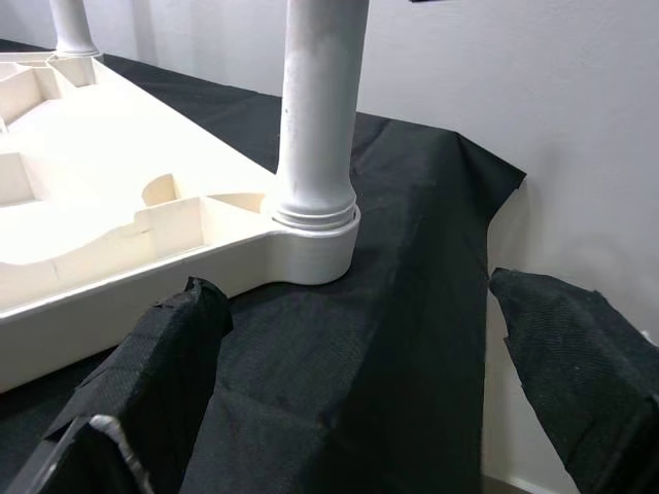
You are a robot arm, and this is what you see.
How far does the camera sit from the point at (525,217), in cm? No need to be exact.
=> About 53 cm
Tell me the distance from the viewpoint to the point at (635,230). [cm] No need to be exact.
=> About 49 cm
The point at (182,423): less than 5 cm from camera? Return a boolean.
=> False
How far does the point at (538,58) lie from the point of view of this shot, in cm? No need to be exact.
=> About 46 cm
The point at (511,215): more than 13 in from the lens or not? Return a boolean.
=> True
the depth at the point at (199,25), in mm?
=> About 651 mm
